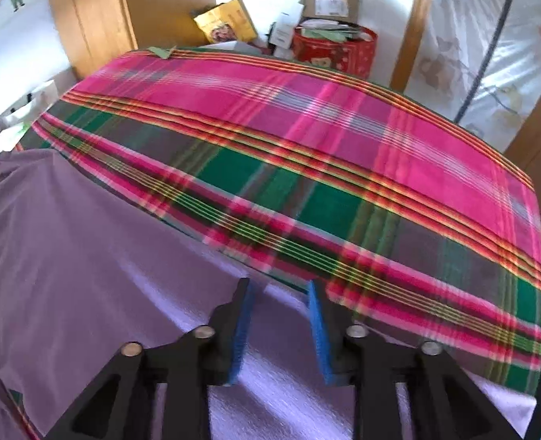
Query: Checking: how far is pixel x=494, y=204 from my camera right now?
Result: 15.8 centimetres
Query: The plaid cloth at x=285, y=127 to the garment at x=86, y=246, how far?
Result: 18.5 centimetres
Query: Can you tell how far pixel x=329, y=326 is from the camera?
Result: 8.3 centimetres
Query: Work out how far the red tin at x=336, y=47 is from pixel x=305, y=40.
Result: 12.0 centimetres
